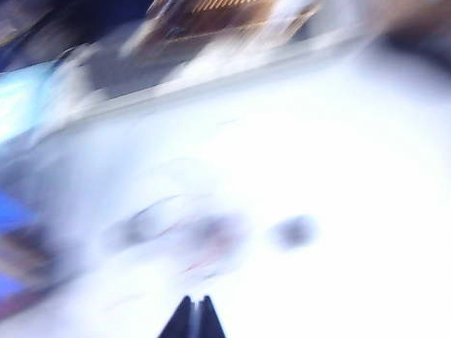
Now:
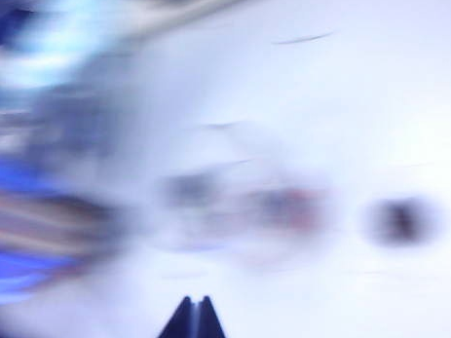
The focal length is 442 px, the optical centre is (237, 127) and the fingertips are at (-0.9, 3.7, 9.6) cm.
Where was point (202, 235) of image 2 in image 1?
[141, 263]
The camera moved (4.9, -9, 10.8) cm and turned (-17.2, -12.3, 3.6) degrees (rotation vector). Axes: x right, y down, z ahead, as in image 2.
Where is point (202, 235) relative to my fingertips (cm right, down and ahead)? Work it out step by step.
Match in image 1: (141, 263)
Lens distortion: small
With the camera's turn undone = (141, 263) rotated by (17.2, 12.3, -3.6) degrees = (244, 127)
Shift in y = 127 - 235 = -108 px
Pixels from centre = 127 - 127 = 0 px
Depth = (focal length · move down - pixels from centre · move ahead) / shift = (442 · (-9) - 0 · 10.8) / (-108) = (-3978 - 0) / (-108) = -3978 / (-108) = 36.8 cm
Right of the camera = (x - centre x) · depth / focal length = (202 - 237) · 36.8 / 442 = -2.9 cm
Down from the camera = (y - centre y) · depth / focal length = (235 - 127) · 36.8 / 442 = 9.0 cm
Offset = (right, down, depth) - fingertips = (-2.9, 9.0, 36.8) - (-0.9, 3.7, 9.6) = (-2.0, 5.3, 27.2) cm
Would the fingertips close on that exact spot? no
